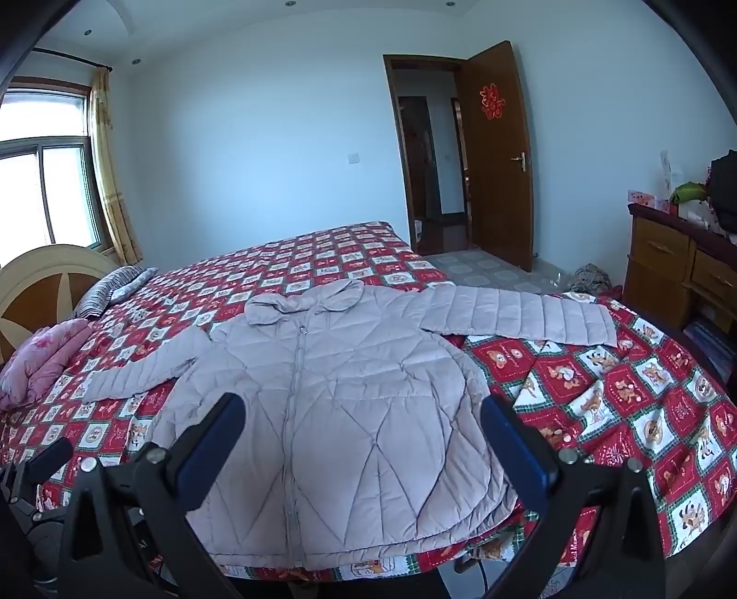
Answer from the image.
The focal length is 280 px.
Need to know if the spot at pixel (579, 441) is further from the camera than the spot at pixel (245, 226).
1) No
2) Yes
1)
Looking at this photo, is the spot at pixel (174, 227) farther from the camera than the spot at pixel (573, 420)?
1) No
2) Yes
2)
Which is farther away in this picture, the spot at pixel (306, 168) or the spot at pixel (439, 395)?
1) the spot at pixel (439, 395)
2) the spot at pixel (306, 168)
2)
From where this photo was taken, how far away is the spot at pixel (228, 91)?
1) 3.7 m
2) 0.4 m
3) 0.9 m
4) 1.8 m
4)
